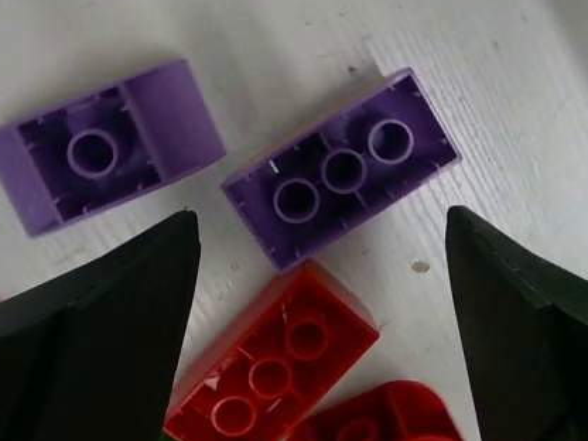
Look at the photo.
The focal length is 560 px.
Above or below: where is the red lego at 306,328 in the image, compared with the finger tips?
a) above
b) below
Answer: b) below
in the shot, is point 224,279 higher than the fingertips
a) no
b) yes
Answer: a) no
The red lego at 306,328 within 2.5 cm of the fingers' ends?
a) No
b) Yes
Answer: a) No
